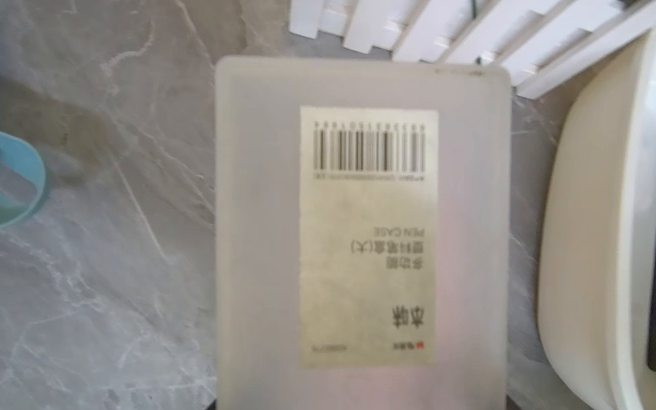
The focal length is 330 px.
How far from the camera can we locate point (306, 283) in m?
0.07

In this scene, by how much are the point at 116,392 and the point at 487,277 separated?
19.3 centimetres

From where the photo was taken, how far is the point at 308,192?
0.07 metres

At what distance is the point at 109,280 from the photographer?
182mm

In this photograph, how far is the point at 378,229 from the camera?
0.07 m

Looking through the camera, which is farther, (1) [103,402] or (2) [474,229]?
(1) [103,402]

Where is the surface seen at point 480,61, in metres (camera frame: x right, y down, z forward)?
(0.110, -0.095, 0.230)

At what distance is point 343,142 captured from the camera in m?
0.07

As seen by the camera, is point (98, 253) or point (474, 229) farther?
point (98, 253)

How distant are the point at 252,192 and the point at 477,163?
5.0 centimetres

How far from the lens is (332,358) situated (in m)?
0.07

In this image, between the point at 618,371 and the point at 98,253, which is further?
the point at 98,253

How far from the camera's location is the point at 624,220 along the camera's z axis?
158 mm

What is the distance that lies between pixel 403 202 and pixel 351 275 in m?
0.02

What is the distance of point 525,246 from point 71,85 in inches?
12.02

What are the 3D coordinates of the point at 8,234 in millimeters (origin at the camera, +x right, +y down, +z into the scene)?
(-158, 15, 178)

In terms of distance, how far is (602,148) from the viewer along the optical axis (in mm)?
193

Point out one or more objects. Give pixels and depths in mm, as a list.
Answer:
- white storage box [595, 196]: 187 mm
- frosted translucent pencil case [361, 246]: 72 mm
